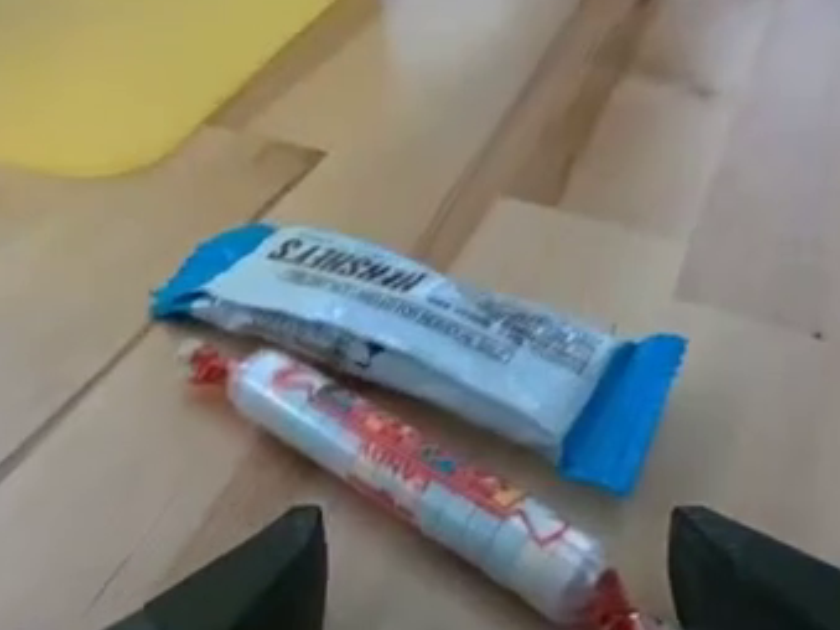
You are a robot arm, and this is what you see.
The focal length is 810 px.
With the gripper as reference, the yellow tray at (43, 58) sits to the left.
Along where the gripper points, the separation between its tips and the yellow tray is 15 cm.
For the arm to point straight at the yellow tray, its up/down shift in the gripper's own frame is 7 cm up.
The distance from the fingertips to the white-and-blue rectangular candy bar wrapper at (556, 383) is 3 cm.
